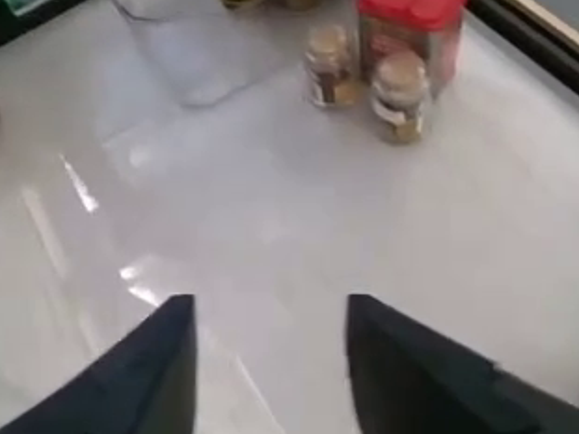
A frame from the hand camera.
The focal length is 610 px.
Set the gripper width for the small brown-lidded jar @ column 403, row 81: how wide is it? about 40 mm
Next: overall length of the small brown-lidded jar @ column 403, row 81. about 63 mm
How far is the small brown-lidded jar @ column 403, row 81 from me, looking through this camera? about 400 mm
